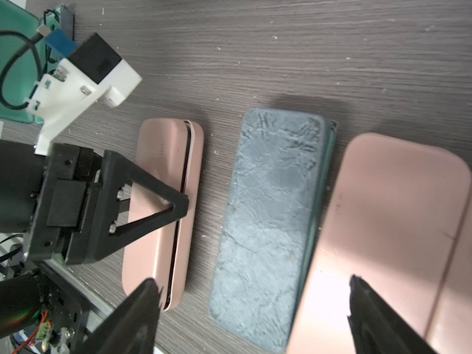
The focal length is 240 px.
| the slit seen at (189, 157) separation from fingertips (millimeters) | 153 |
